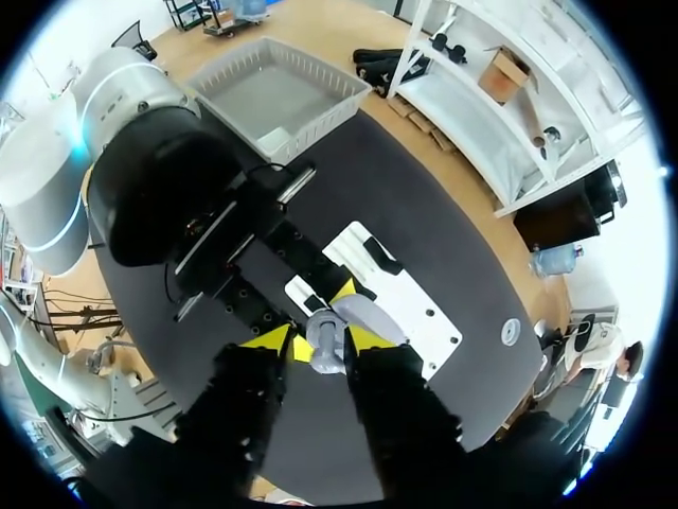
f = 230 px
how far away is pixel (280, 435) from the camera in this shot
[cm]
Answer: approximately 28.9 centimetres
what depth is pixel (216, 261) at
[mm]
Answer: approximately 116 millimetres
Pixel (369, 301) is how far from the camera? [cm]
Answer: approximately 11.5 centimetres
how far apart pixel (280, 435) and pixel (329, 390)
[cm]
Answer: approximately 13.7 centimetres
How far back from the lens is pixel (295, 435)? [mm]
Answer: approximately 291 millimetres
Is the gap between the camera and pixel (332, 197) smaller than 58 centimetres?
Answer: yes
